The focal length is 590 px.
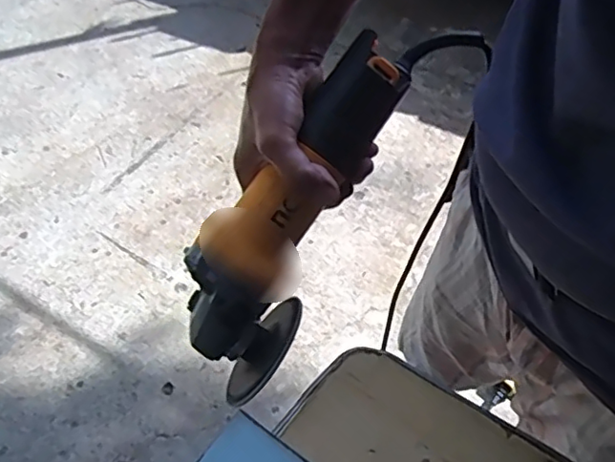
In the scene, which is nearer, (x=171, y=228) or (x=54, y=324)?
(x=54, y=324)

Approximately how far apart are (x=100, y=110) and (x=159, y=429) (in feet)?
3.382

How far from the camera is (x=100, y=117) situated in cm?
178.0

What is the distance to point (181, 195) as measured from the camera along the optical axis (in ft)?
5.188

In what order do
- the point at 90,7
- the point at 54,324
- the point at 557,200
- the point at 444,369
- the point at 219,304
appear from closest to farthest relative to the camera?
1. the point at 557,200
2. the point at 219,304
3. the point at 444,369
4. the point at 54,324
5. the point at 90,7

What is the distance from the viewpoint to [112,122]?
5.805 feet

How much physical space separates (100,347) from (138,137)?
0.685 metres

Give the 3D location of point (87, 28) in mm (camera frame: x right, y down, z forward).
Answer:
(-785, -724, 2119)

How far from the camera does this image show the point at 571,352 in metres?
0.378

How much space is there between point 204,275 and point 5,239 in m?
1.274

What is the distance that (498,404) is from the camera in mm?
1259

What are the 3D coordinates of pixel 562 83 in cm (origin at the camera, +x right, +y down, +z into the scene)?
(11.1, -6.4, 25.9)

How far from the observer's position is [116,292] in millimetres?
1398

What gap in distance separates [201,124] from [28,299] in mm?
701

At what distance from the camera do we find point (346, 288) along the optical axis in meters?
1.417

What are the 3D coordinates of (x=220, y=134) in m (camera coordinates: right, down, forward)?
(-0.257, -0.285, 1.749)

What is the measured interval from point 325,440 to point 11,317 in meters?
1.143

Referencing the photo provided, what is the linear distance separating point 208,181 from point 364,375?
122.2 centimetres

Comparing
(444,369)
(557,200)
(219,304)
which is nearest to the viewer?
(557,200)

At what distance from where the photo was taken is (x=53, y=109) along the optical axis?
71.73 inches

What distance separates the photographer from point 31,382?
1252mm

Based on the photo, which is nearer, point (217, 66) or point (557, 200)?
point (557, 200)

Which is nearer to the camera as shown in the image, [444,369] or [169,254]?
[444,369]
